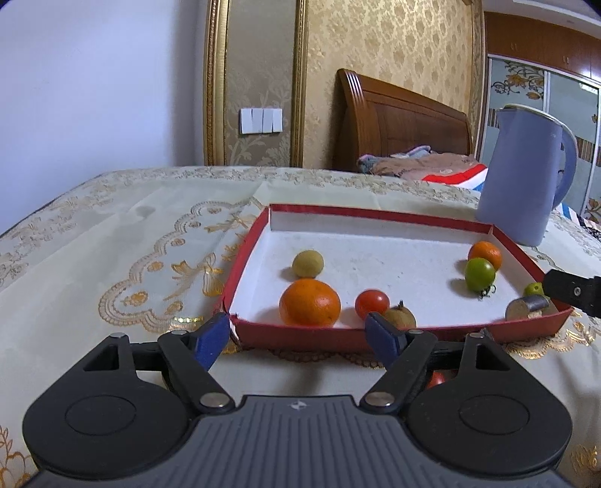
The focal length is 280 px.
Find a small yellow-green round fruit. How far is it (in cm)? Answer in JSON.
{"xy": [308, 264], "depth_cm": 25.3}
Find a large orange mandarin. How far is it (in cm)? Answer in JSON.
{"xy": [310, 302], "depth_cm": 18.5}
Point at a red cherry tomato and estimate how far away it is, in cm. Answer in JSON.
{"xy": [372, 303], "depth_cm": 20.4}
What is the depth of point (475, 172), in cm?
141.7
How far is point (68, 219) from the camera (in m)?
0.359
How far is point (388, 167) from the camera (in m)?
1.087
